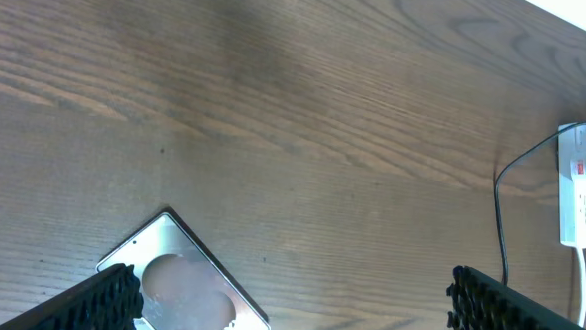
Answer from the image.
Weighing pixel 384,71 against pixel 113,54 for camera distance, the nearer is pixel 113,54.
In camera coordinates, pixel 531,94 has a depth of 55 centimetres.
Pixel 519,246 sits 49 centimetres from the camera.
